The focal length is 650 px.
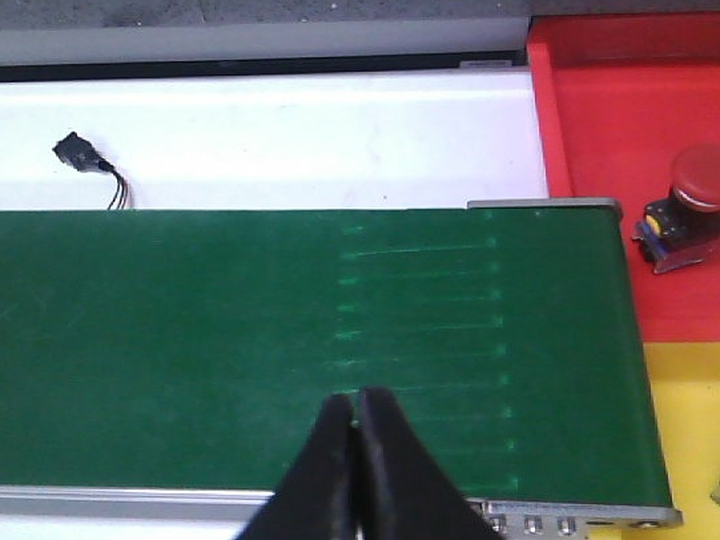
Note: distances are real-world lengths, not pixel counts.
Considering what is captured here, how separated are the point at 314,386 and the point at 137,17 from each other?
300 millimetres

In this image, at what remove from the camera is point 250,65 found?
50.3 cm

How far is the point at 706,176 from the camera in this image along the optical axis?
32.8 cm

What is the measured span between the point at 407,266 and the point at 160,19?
0.865 feet

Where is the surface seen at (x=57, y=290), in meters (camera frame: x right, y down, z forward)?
(-0.154, 0.011, 0.335)

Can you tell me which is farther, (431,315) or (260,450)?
(431,315)

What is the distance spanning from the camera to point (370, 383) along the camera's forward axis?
297mm

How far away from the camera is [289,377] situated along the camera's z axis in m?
0.30

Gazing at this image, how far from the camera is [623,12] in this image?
41.9 cm

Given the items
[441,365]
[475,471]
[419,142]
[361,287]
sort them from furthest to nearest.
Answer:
[419,142]
[361,287]
[441,365]
[475,471]

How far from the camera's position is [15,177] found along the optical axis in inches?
18.17

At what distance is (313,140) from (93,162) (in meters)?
0.15

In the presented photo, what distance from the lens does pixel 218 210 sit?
351mm

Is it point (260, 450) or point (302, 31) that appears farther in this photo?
point (302, 31)

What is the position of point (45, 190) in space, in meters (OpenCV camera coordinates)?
(-0.217, -0.055, 0.454)

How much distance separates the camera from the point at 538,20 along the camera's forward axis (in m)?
0.43

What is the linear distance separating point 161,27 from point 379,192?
0.627 feet

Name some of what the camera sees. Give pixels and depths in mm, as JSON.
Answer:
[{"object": "belt", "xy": [131, 334], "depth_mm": 319}, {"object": "red button", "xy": [695, 200], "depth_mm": 328}, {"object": "red tray", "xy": [595, 108], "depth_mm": 449}, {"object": "yellow tray", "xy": [688, 494], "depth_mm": 320}]
